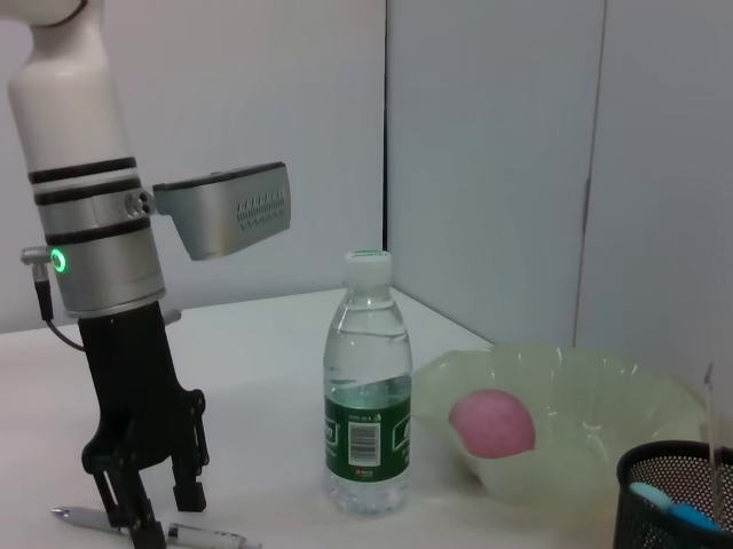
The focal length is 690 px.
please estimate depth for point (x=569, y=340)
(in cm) 66.8
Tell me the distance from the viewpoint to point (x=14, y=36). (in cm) 77.1
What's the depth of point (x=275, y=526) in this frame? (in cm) 46.9
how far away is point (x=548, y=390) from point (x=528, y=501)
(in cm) 14.3
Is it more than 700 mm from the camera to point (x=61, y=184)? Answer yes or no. No
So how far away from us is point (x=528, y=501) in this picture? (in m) 0.487
